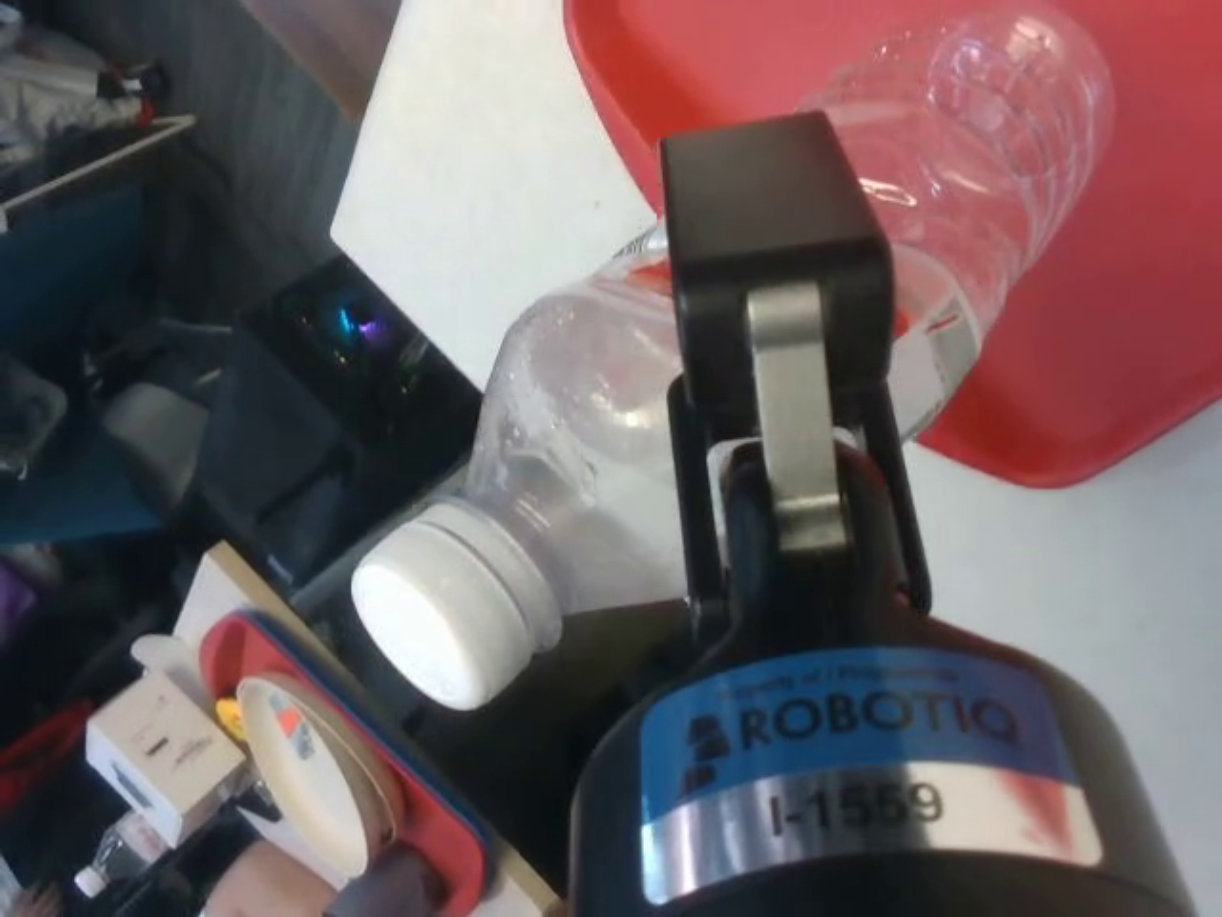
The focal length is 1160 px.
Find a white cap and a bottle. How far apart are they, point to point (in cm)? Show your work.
White cap: at (90, 883), depth ≈ 138.2 cm
Bottle: at (128, 849), depth ≈ 143.0 cm
Offset in the image plane ≈ 3.6 cm
Depth offset = 143.0 - 138.2 = 4.8 cm
Total distance = √(offset in the image plane² + depth offset²) = √(3.6² + 4.8²) = 6.0 cm
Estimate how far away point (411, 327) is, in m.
1.50
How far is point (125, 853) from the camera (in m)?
1.43
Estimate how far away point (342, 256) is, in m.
1.50
